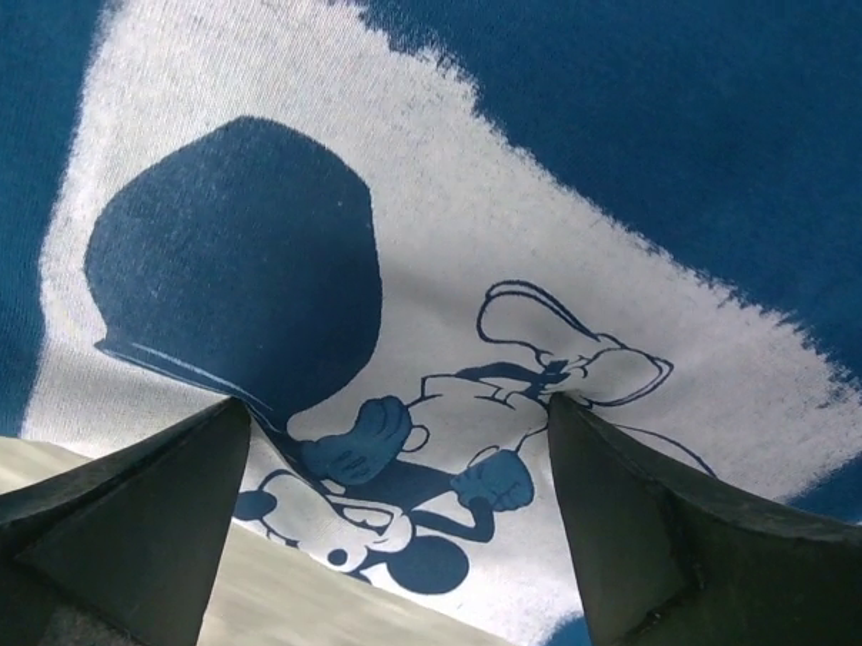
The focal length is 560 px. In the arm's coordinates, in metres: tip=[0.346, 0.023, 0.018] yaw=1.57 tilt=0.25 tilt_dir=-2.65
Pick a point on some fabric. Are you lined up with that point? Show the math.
Fabric: at (387, 221)
Spot straight below the gripper: (396, 409)
Offset right in the picture ~ 0.001 m
Offset up in the picture ~ 0.057 m
Picture right, in the arm's axes = (cos(yaw), sin(yaw)) = (cos(1.57), sin(1.57)) = (0.001, 1.000)
Picture up, in the arm's axes = (-sin(yaw), cos(yaw)) = (-1.000, 0.001)
Move = offset right * picture right + offset up * picture up = 0.001 * (0.001, 1.000) + 0.057 * (-1.000, 0.001) = (-0.057, 0.001) m
New position = tip + move = (0.346, 0.023) + (-0.057, 0.001) = (0.289, 0.024) m
Distance to move = sqrt((-0.057)**2 + 0.001**2) = 0.057 m
Lined up (within 0.02 m)? 0.057 >= 0.02, so no
